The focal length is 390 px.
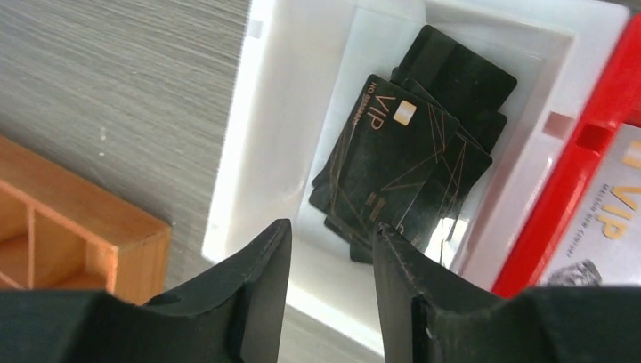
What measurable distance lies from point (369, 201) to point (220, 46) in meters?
0.138

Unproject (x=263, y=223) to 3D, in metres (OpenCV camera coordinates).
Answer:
(-0.031, 0.023, 0.214)

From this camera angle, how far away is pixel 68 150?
0.334 m

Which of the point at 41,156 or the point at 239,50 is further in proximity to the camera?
the point at 41,156

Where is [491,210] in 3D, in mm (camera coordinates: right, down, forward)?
(60, 10, 132)

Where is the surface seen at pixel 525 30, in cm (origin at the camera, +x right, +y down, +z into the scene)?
(6.9, -5.1, 12.6)

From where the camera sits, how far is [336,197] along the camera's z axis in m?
0.228

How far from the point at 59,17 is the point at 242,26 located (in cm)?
17.2

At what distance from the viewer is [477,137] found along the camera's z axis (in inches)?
7.42

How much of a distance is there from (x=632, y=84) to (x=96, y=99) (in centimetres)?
33.4

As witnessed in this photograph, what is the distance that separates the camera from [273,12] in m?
0.147

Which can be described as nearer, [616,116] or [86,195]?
[616,116]

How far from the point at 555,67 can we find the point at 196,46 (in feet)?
0.704

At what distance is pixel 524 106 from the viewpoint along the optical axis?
6.89 inches

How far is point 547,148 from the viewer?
0.115 meters

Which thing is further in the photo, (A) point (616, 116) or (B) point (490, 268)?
(B) point (490, 268)

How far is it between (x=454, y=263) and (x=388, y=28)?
129 millimetres

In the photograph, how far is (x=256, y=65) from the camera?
154 mm

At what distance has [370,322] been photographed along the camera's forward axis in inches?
7.89

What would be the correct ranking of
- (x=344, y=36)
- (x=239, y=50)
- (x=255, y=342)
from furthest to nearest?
1. (x=239, y=50)
2. (x=344, y=36)
3. (x=255, y=342)

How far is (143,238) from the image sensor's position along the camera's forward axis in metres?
0.277

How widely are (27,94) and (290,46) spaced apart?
298mm

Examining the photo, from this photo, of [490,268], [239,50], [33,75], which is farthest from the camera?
[33,75]
